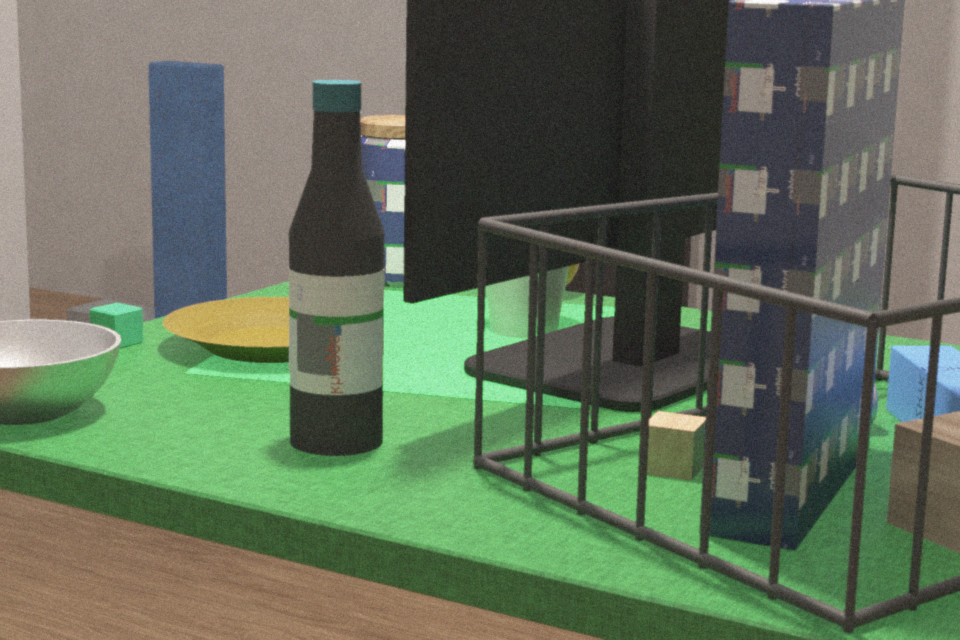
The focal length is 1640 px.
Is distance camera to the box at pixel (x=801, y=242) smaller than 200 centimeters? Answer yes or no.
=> Yes.
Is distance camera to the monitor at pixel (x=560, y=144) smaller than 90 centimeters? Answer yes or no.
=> No.
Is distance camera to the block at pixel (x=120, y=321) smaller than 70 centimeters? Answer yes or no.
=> No.
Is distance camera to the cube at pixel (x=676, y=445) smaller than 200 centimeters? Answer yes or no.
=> Yes.
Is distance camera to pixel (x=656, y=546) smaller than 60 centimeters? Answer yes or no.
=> No.
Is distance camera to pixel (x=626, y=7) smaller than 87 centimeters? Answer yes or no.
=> No.
